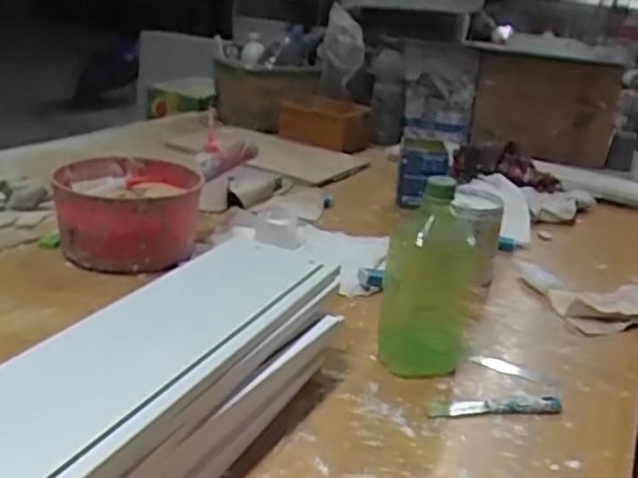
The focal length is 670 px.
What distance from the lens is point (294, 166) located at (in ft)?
4.72

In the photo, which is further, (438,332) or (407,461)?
(438,332)

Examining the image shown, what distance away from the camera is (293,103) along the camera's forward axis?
1486 mm

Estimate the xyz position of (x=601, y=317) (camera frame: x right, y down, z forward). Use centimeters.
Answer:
(36.3, 10.0, 84.6)

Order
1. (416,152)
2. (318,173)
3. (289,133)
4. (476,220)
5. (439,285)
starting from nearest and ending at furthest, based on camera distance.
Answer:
(439,285) < (476,220) < (416,152) < (318,173) < (289,133)

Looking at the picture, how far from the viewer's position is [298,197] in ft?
3.84

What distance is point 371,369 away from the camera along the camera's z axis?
717 mm

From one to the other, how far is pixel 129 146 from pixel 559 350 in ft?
2.96

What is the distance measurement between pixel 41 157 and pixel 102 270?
46.5 cm

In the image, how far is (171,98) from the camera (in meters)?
2.12

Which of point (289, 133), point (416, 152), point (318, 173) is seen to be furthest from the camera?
point (289, 133)

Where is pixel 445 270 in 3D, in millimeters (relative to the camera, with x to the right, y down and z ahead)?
(132, 33, 696)

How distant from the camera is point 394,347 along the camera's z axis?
72.4 cm

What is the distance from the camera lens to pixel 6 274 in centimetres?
86.1

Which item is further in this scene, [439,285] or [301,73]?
[301,73]

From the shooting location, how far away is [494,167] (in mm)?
1341

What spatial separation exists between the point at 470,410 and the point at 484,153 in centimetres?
76.1

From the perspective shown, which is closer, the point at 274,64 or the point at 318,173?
the point at 318,173

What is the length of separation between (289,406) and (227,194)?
1.869 ft

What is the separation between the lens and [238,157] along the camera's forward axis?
1033 mm

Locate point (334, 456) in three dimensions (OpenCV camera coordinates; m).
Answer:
(0.014, 0.190, 0.587)

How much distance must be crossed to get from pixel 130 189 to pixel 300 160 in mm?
533

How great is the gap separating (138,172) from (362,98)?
71.7 centimetres
